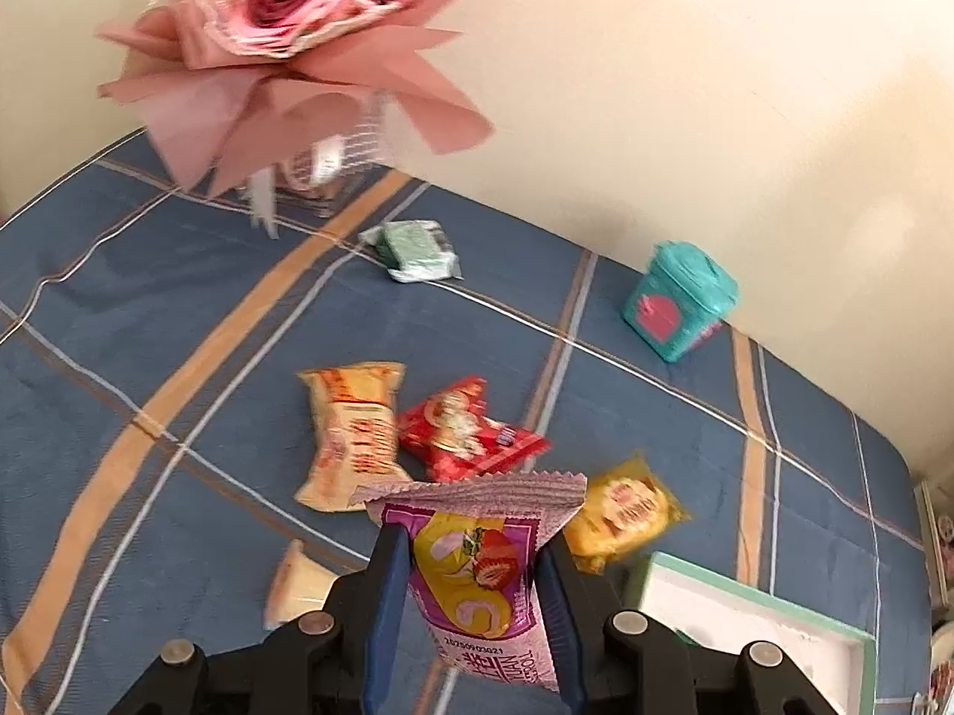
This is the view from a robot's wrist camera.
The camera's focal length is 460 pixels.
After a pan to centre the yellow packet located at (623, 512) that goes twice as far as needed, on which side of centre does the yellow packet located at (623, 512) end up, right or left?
left

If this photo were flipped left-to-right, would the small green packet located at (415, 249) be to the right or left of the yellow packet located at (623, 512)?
right

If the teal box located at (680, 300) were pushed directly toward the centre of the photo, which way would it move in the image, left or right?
left

